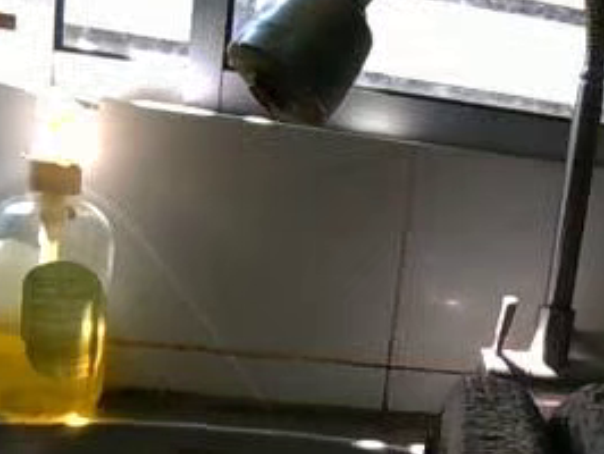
is pixel 566,209 behind pixel 280,198 depth-wise
Answer:
Nope
Depth to pixel 262,264, please. (in cm)
Answer:
~63.4 centimetres
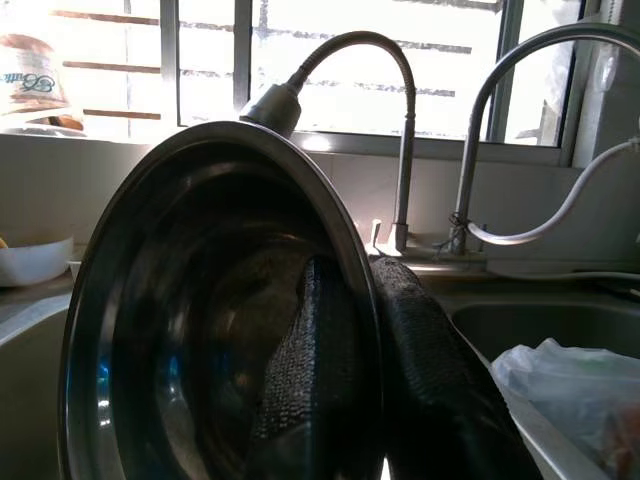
is pixel 450,49 behind pixel 231,144 depth-wise
Answer:
Yep
Depth to pixel 5,106, please. (in cm)
Answer:
~74.1 centimetres
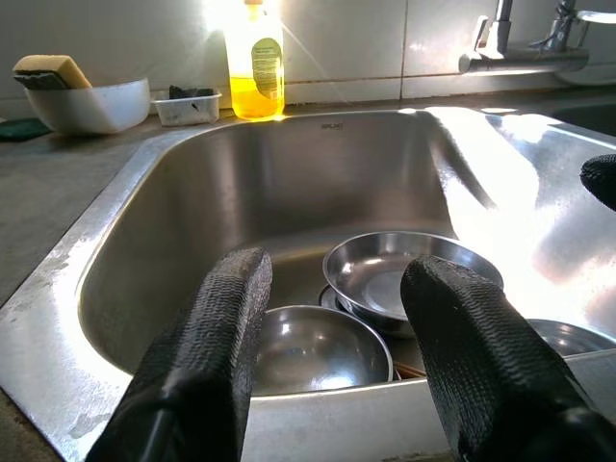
is pixel 413,17 behind pixel 600,149 depth-wise
Answer:
Yep
Depth to pixel 234,208, please. (in cm)
Answer:
~50.4 centimetres
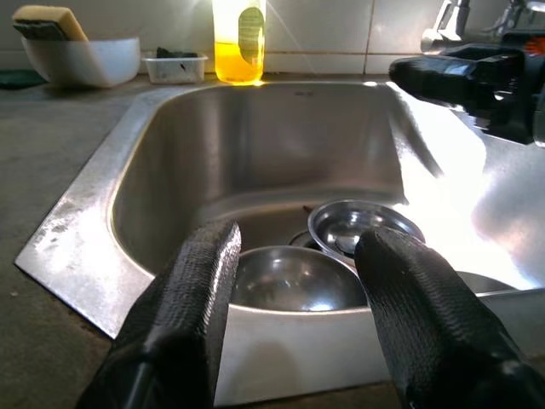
is pixel 192,285 behind pixel 430,183 depth-wise
Answer:
Nope
Depth to pixel 21,220, please. (in cm)
Answer:
~17.0 centimetres
